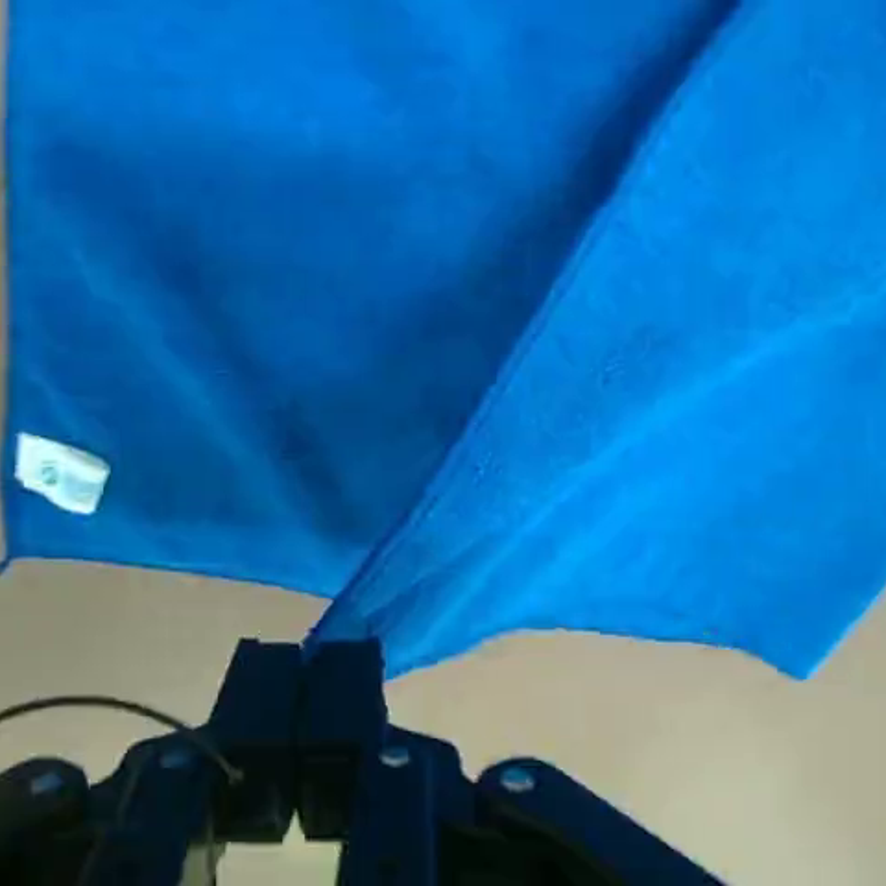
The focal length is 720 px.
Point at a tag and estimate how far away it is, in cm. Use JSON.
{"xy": [59, 475], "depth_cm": 26.3}
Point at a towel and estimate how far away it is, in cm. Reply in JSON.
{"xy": [368, 275], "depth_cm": 24.1}
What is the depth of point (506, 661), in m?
0.35
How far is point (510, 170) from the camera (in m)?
0.23
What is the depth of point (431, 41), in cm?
20.8
